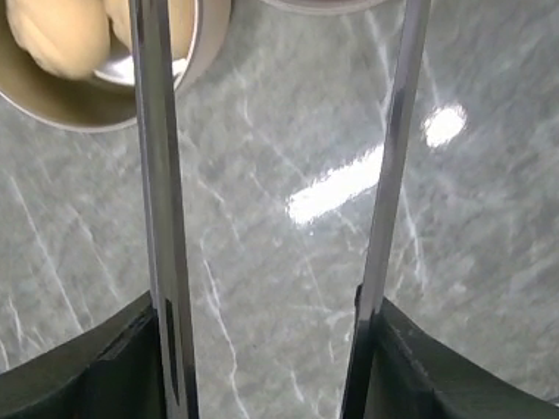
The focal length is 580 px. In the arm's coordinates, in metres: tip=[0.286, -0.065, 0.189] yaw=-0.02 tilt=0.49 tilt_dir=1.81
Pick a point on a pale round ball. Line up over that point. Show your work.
Pale round ball: pixel (56, 18)
Spot straight below the gripper: (330, 129)
Gap right in the image ≈ -0.118 m
Gap up in the image ≈ 0.060 m
Image right, in the arm's axes = (cos(yaw), sin(yaw)) = (cos(-0.02), sin(-0.02)) = (1.000, -0.020)
Image up, in the arm's axes = (-sin(yaw), cos(yaw)) = (0.020, 1.000)
Move = gap right * image right + gap up * image up = -0.118 * (1.000, -0.020) + 0.060 * (0.020, 1.000) = (-0.117, 0.062) m
New position = tip + move = (0.286, -0.065) + (-0.117, 0.062) = (0.169, -0.003) m
Length of the move = sqrt((-0.117)^2 + 0.062^2) = 0.132 m
Already lined up (within 0.02 m)? 0.132 >= 0.02, so no
